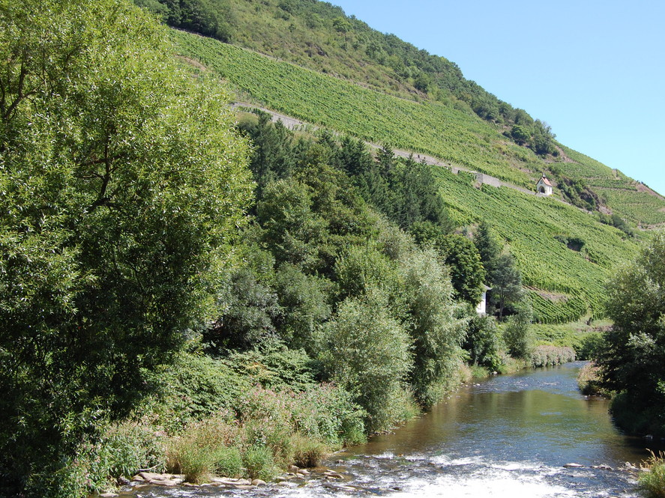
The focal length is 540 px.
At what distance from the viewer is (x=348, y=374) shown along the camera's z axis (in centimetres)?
2235

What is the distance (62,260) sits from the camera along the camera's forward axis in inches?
391

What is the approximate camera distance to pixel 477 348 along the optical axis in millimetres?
46261

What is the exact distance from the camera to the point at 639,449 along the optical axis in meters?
20.8

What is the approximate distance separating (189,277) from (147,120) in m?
3.59

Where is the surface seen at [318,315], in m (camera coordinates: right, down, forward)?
(-0.73, 3.44, 27.89)

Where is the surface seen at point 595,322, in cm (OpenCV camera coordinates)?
(3796, 1060, 7761)

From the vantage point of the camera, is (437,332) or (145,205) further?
(437,332)

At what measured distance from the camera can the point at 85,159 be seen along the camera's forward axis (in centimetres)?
1198

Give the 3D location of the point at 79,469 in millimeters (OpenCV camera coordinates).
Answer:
(-5355, 4676, 11510)

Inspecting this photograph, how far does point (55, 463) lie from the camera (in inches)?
439

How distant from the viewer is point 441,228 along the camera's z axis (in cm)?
6890

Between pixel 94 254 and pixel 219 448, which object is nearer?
pixel 94 254

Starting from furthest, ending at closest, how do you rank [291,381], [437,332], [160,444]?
[437,332] > [291,381] > [160,444]

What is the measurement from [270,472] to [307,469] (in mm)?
1769

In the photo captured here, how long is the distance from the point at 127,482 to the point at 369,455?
28.1 ft

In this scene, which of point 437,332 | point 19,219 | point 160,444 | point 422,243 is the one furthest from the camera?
point 422,243

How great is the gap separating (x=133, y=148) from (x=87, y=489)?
7.54 meters

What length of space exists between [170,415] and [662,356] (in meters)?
21.2

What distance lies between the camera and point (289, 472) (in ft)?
52.5

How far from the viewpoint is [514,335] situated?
182 ft

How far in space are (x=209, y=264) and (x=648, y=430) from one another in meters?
21.4

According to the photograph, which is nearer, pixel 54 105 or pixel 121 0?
pixel 54 105
